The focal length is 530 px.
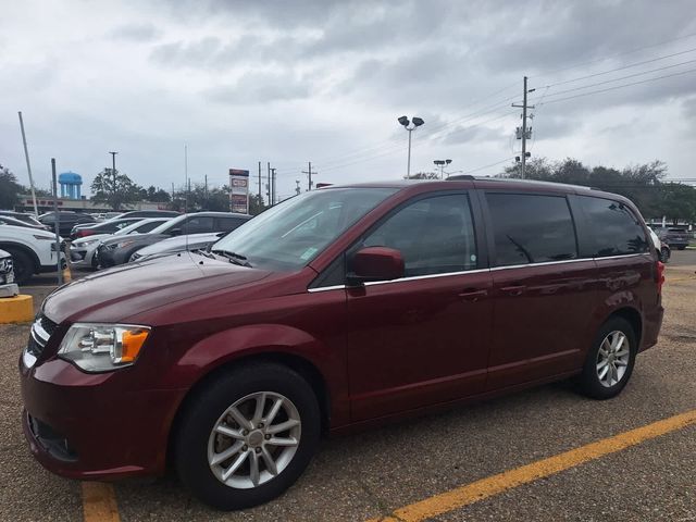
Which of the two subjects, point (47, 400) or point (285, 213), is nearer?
point (47, 400)

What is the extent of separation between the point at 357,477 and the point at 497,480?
2.61 ft

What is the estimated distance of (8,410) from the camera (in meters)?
3.72

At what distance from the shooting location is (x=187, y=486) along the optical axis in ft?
8.29

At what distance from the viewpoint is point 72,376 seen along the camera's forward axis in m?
2.33

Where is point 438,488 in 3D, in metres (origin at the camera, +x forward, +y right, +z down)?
(2.89, 0.50, 1.25)

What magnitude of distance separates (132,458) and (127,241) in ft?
25.9

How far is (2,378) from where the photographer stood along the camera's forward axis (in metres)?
4.37

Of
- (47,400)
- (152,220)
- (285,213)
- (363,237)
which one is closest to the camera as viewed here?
(47,400)

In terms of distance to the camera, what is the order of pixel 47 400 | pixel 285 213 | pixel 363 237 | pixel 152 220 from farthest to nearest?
pixel 152 220 → pixel 285 213 → pixel 363 237 → pixel 47 400

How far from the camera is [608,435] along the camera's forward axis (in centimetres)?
362

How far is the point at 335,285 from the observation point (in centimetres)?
283

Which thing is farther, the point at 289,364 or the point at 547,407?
the point at 547,407

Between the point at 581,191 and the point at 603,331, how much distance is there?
3.69 feet

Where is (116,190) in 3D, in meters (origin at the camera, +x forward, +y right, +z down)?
(69.56, -30.44, -9.24)

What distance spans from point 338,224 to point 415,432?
5.00 feet

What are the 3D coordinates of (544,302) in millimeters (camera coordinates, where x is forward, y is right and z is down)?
(3678, 1367, 292)

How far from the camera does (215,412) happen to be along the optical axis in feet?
8.15

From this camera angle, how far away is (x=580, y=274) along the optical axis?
3.91 metres

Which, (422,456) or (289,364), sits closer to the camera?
(289,364)

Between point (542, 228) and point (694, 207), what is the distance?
79811 mm

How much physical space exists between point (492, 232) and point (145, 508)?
2.59 meters

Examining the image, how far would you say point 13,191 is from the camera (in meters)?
61.8
